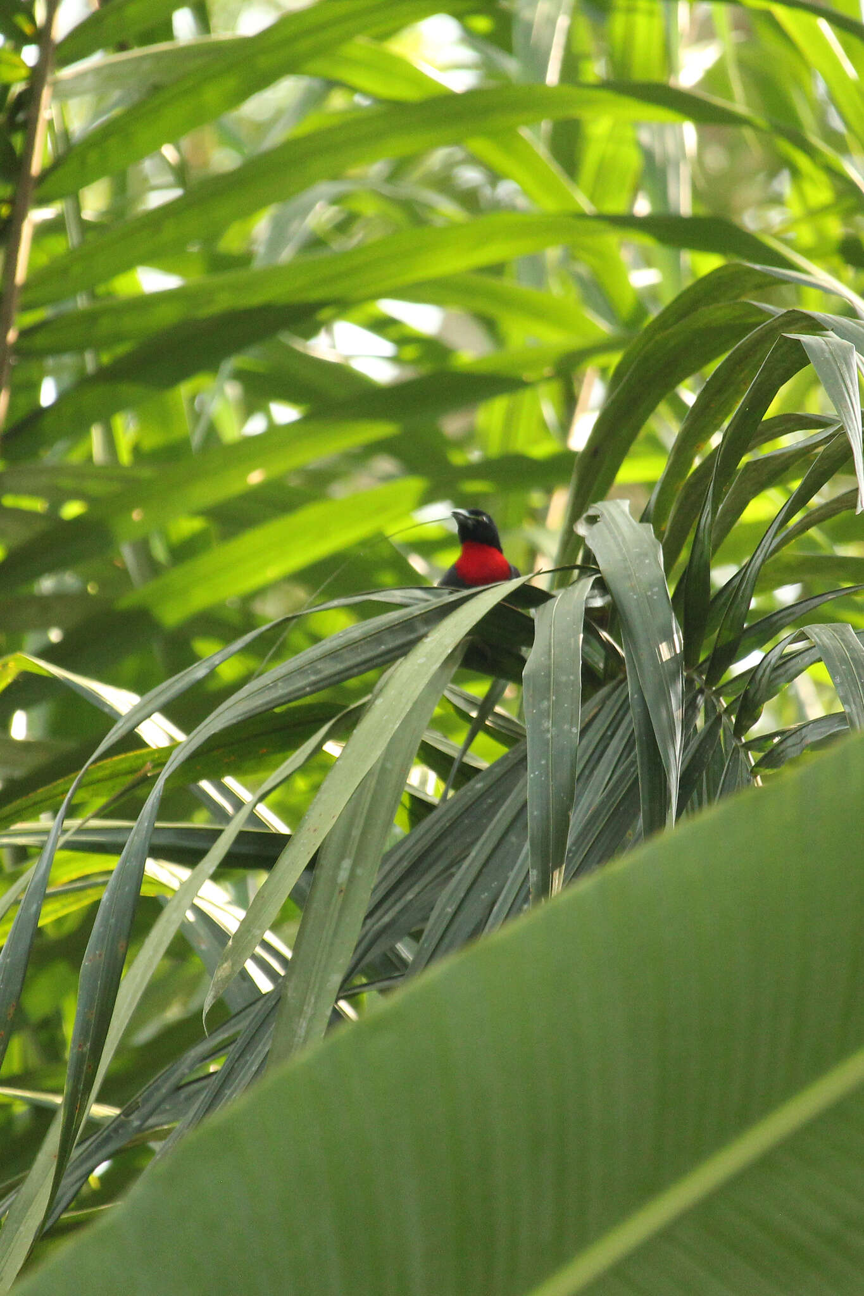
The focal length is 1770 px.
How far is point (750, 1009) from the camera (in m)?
0.884
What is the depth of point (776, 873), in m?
0.876
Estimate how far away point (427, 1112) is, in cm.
86.8
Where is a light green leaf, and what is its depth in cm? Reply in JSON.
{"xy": [644, 651], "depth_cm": 117.9}
